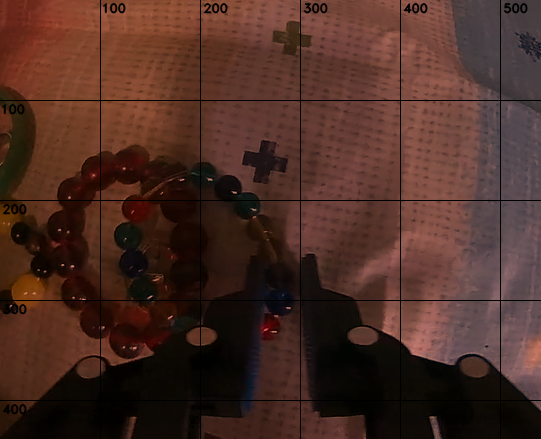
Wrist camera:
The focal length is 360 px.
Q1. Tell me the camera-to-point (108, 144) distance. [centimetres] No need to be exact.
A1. 13 cm

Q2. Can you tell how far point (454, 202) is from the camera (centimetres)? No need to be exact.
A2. 13 cm

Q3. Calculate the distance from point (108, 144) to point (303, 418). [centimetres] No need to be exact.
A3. 13 cm

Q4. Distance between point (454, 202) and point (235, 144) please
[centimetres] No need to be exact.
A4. 9 cm

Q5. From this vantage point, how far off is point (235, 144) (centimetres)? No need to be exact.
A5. 13 cm

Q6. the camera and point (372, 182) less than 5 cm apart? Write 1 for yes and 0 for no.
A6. 0

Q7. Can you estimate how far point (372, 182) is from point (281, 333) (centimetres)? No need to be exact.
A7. 6 cm

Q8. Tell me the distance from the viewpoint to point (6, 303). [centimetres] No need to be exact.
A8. 11 cm

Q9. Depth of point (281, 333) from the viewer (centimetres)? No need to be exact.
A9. 12 cm

